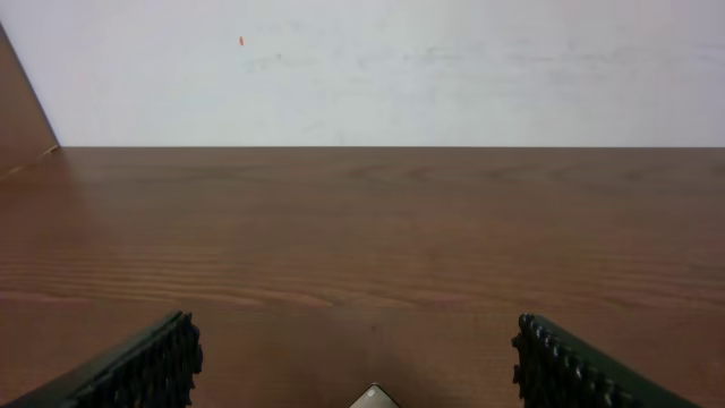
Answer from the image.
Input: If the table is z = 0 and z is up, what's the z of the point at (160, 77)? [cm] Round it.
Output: Approx. 12 cm.
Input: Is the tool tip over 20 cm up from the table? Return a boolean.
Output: False.
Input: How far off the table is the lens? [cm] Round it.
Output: Approx. 24 cm.
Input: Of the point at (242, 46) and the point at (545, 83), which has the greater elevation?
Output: The point at (242, 46).
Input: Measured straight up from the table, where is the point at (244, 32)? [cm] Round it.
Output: Approx. 18 cm.
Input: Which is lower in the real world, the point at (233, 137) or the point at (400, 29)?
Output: The point at (233, 137).
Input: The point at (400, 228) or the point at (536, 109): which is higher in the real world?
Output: The point at (536, 109).
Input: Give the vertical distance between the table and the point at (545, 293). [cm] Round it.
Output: Approx. 0 cm.
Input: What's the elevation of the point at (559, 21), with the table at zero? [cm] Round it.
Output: Approx. 19 cm.
